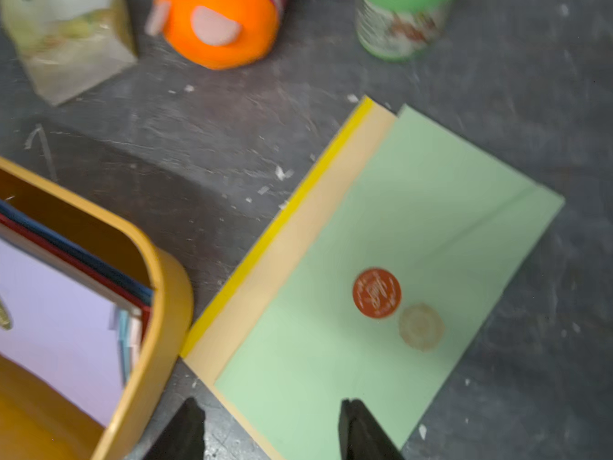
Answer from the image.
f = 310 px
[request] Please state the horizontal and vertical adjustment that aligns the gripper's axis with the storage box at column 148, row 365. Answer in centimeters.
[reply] You'd move 6.8 cm left and 4.0 cm down.
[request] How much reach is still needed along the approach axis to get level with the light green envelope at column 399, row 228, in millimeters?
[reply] Around 124 mm forward.
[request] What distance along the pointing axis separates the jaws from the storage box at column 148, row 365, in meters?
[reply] 0.052 m more.
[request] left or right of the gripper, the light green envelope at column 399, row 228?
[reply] Right, as far as I can tell.
